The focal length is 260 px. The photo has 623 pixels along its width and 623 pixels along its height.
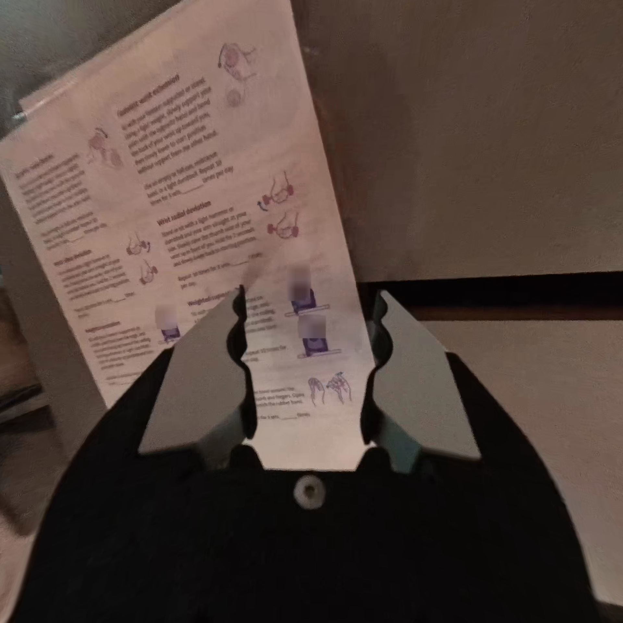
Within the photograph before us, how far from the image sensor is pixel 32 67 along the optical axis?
0.157m

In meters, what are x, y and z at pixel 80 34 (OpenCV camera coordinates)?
(-0.128, -0.153, 0.145)

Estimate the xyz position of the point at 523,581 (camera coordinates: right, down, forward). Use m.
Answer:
(0.032, 0.041, 0.040)

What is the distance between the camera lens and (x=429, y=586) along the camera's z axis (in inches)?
1.55

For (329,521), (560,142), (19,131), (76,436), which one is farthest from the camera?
(76,436)

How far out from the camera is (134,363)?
196mm

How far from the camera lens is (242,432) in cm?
7.2

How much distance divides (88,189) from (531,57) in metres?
0.239

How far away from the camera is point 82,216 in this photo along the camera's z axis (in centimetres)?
17.5

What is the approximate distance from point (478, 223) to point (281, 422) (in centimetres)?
15.8

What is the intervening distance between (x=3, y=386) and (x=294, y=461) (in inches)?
13.36

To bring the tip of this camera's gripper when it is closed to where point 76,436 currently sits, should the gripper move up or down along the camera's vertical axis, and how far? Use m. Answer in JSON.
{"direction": "down", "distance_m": 0.129}

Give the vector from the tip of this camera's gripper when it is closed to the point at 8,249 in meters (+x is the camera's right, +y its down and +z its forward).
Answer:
(-0.234, -0.033, 0.049)

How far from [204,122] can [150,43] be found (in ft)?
0.155

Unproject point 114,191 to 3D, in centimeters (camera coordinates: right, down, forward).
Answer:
(-12.3, -7.5, 16.3)

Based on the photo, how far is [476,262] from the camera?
122mm

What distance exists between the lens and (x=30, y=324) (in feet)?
0.713

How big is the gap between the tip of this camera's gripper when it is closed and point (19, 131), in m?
0.218

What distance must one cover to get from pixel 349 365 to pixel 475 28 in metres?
0.156

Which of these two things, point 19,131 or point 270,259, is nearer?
point 270,259

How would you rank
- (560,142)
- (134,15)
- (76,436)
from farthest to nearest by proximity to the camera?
(76,436) → (134,15) → (560,142)

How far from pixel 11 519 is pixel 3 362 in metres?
0.156

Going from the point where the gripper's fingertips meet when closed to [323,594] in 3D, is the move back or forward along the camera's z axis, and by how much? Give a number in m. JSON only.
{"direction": "back", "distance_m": 0.114}

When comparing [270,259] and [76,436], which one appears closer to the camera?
[270,259]

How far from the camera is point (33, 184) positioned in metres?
0.179

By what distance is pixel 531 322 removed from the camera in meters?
0.121

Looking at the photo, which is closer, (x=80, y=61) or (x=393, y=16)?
(x=393, y=16)
